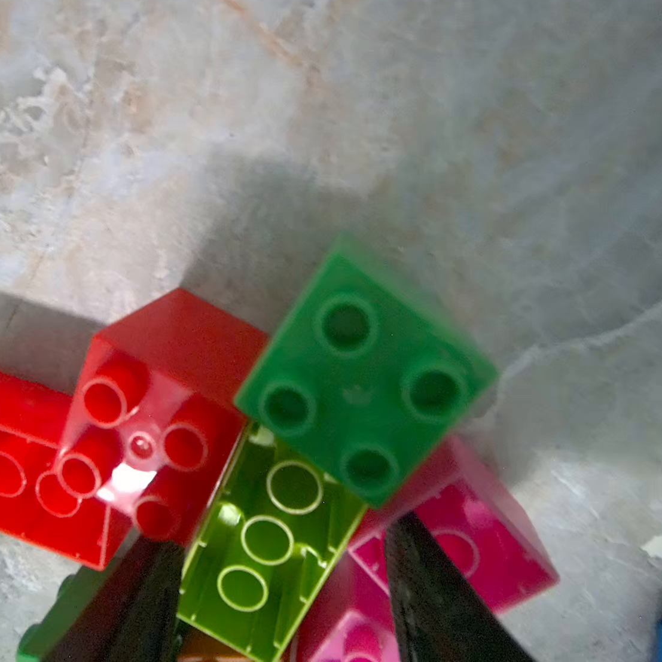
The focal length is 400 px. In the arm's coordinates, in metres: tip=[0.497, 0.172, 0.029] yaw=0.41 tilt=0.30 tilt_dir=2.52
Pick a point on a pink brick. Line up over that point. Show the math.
Pink brick: pixel (466, 540)
Going straight down, the gripper lands at: (277, 529)
Error right in the image ≈ 0.041 m
Error up in the image ≈ 0.005 m, ignoring height (the point only appears below the landing spot because of the viewpoint)
Image right, in the arm's axes = (cos(yaw), sin(yaw)) = (cos(0.41), sin(0.41)) = (0.917, 0.399)
Image up, in the arm's axes = (-sin(yaw), cos(yaw)) = (-0.399, 0.917)
Move = error right × image right + error up × image up = 0.041 × (0.917, 0.399) + 0.005 × (-0.399, 0.917) = (0.036, 0.021) m
New position = tip + move = (0.497, 0.172) + (0.036, 0.021) = (0.533, 0.193) m
Distance to move = √(0.036² + 0.021²) = 0.042 m
Lined up to begin with (within 0.02 m)? 0.042 ≥ 0.02, so no
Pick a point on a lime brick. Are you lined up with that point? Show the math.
Lime brick: pixel (252, 579)
Going straight down, the gripper lands at: (277, 529)
Error right in the image ≈ -0.004 m
Error up in the image ≈ -0.005 m
Image right, in the arm's axes = (cos(yaw), sin(yaw)) = (cos(0.41), sin(0.41)) = (0.917, 0.399)
Image up, in the arm's axes = (-sin(yaw), cos(yaw)) = (-0.399, 0.917)
Move = error right × image right + error up × image up = -0.004 × (0.917, 0.399) + (-0.005) × (-0.399, 0.917) = (-0.002, -0.006) m
New position = tip + move = (0.497, 0.172) + (-0.002, -0.006) = (0.495, 0.166) m
Distance to move = √((-0.002)² + (-0.006)²) = 0.006 m
Lined up (within 0.02 m)? 0.006 < 0.02, so yes
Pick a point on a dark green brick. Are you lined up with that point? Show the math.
Dark green brick: pixel (366, 372)
Going straight down, the gripper lands at: (277, 529)
Error right in the image ≈ 0.017 m
Error up in the image ≈ 0.046 m
Image right, in the arm's axes = (cos(yaw), sin(yaw)) = (cos(0.41), sin(0.41)) = (0.917, 0.399)
Image up, in the arm's axes = (-sin(yaw), cos(yaw)) = (-0.399, 0.917)
Move = error right × image right + error up × image up = 0.017 × (0.917, 0.399) + 0.046 × (-0.399, 0.917) = (-0.003, 0.049) m
New position = tip + move = (0.497, 0.172) + (-0.003, 0.049) = (0.494, 0.221) m
Distance to move = √((-0.003)² + 0.049²) = 0.049 m
Lined up (within 0.02 m)? 0.049 ≥ 0.02, so no
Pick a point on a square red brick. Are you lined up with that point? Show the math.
Square red brick: pixel (156, 417)
Going straight down, the gripper lands at: (277, 529)
Error right in the image ≈ -0.024 m
Error up in the image ≈ 0.030 m
Image right, in the arm's axes = (cos(yaw), sin(yaw)) = (cos(0.41), sin(0.41)) = (0.917, 0.399)
Image up, in the arm's axes = (-sin(yaw), cos(yaw)) = (-0.399, 0.917)
Move = error right × image right + error up × image up = -0.024 × (0.917, 0.399) + 0.030 × (-0.399, 0.917) = (-0.034, 0.018) m
New position = tip + move = (0.497, 0.172) + (-0.034, 0.018) = (0.463, 0.190) m
Distance to move = √((-0.034)² + 0.018²) = 0.038 m
Lined up (within 0.02 m)? 0.038 ≥ 0.02, so no
